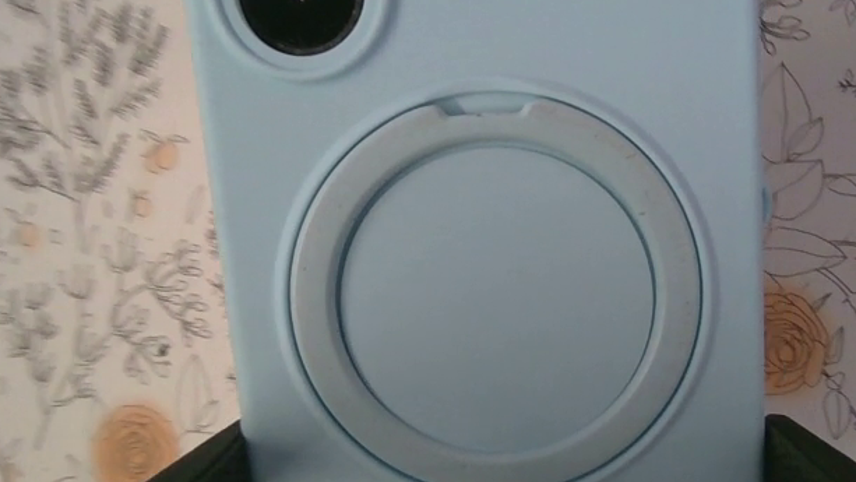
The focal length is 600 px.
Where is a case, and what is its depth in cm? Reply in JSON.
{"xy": [485, 169], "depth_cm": 7.8}
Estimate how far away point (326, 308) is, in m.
0.079
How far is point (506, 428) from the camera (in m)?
0.082
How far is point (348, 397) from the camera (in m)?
0.080
